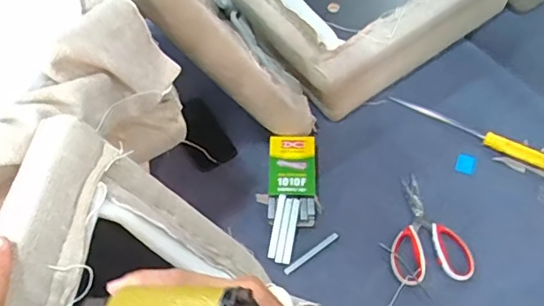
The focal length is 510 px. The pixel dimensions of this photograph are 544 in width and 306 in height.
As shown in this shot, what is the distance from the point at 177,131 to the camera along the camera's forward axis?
62.4 cm

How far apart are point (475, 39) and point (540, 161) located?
28.8cm

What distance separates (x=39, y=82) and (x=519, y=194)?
0.726 meters

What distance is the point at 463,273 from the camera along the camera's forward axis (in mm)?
749

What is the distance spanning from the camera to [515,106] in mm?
946

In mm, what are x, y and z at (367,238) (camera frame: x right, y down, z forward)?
(147, 132, 794)

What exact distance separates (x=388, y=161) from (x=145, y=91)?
474 millimetres

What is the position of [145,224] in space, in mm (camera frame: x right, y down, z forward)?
(-109, 61, 439)

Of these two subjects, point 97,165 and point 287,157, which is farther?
point 287,157

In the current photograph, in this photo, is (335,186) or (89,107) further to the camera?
(335,186)

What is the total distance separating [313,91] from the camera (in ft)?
2.995

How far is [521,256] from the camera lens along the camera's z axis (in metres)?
0.771

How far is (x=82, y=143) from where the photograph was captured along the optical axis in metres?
0.409

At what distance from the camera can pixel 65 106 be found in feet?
1.492

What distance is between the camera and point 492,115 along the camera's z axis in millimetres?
920

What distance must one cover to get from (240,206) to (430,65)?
43.7 centimetres

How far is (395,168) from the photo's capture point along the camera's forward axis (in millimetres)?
860

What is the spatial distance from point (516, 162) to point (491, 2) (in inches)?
13.01

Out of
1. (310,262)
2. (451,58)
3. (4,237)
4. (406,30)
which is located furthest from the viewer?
(451,58)

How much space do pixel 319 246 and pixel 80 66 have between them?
1.506 feet

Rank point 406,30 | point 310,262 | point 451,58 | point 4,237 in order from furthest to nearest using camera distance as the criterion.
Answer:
point 451,58 → point 406,30 → point 310,262 → point 4,237

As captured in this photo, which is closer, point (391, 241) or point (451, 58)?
point (391, 241)

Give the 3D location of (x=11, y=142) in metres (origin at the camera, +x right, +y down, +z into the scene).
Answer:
(-0.216, -0.009, 0.425)
